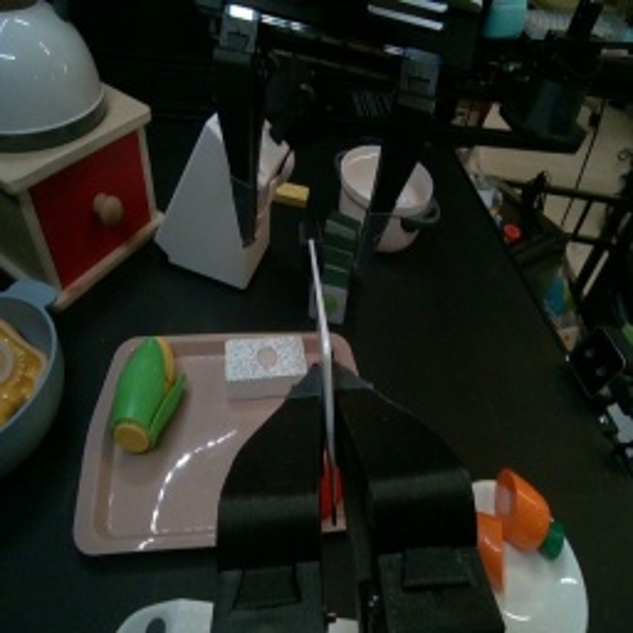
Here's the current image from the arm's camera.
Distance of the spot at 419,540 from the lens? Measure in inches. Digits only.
2.8

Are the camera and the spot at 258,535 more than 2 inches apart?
yes

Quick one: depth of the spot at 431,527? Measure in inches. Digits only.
2.8

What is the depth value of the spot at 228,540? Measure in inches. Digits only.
2.7

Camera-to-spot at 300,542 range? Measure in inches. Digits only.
2.8

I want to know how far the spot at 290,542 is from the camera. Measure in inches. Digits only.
2.8

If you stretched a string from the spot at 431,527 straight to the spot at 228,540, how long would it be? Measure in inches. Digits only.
1.5

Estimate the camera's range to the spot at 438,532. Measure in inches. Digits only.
2.8

